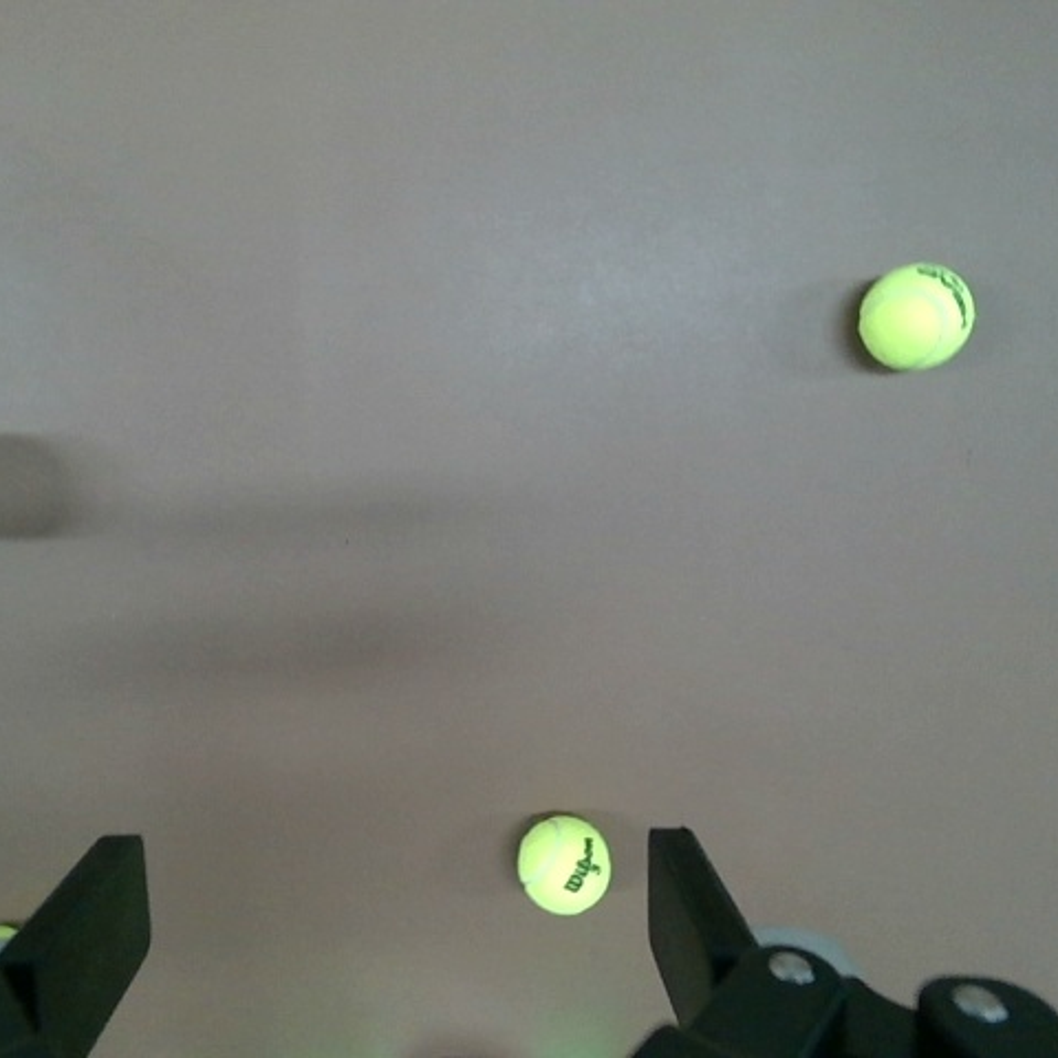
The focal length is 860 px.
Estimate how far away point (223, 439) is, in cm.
62.4
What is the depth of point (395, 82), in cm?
57.2
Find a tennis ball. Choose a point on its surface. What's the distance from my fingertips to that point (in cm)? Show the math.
Where the fingertips would meet: at (398, 843), depth ≈ 16.4 cm
Tennis ball: at (565, 860), depth ≈ 61.6 cm
Ahead = object depth - fingertip depth = 61.6 - 16.4 = 45.2 cm
Right of the fingertips ≈ 9.1 cm
Down from the fingertips ≈ 17.8 cm
Total distance = sqrt(ahead^2 + right^2 + down^2) = sqrt(45.2^2 + 9.1^2 + 17.8^2) = 49.4 cm
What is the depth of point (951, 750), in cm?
64.8
